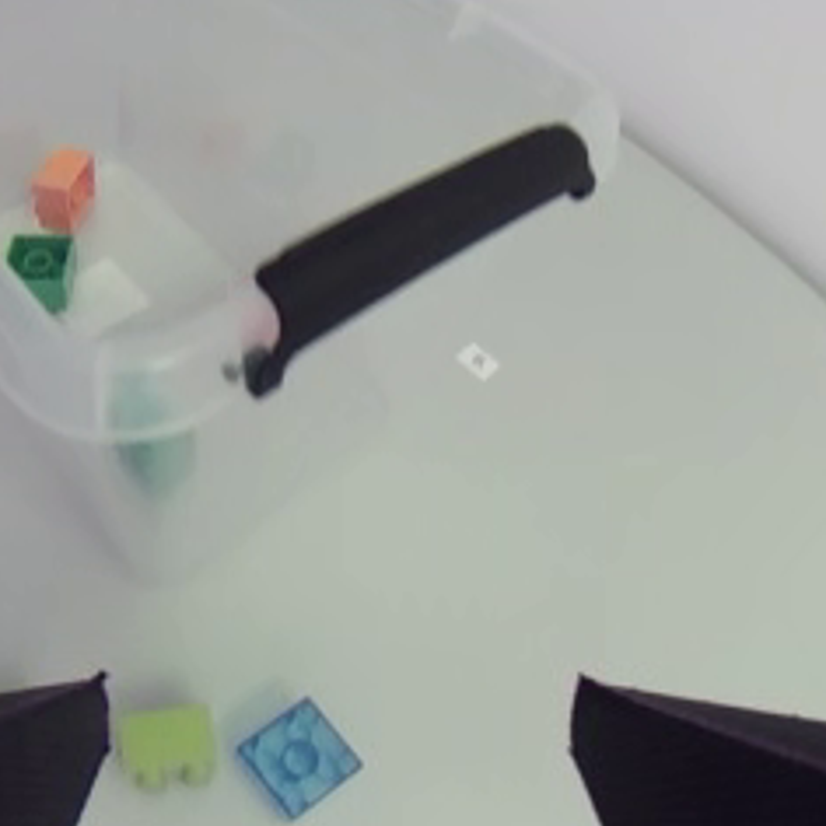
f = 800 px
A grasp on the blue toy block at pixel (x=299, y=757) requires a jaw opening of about 1.2 in.
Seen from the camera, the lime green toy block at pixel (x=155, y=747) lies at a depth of 9.7 in.
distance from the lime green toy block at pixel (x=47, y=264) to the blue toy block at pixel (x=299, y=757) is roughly 9.8 in
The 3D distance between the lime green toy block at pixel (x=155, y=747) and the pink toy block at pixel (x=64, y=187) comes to 10.5 in.
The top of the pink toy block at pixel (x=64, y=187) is 1.4 in above the table.
